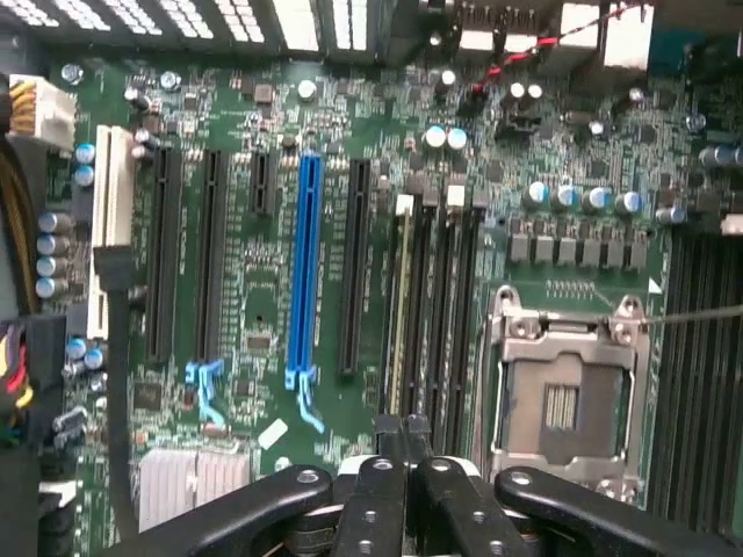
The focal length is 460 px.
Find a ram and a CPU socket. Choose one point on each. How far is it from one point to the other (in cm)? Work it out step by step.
Ram: pixel (403, 302), depth ≈ 19.9 cm
CPU socket: pixel (563, 400), depth ≈ 20.3 cm
Offset across the image ≈ 8.4 cm
Depth offset = 20.3 - 19.9 = 0.4 cm
Distance = √(offset across the image² + depth offset²) = √(8.4² + 0.4²) = 8.4 cm
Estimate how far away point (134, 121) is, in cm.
19.7
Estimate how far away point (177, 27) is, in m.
0.18
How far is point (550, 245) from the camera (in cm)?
19.5
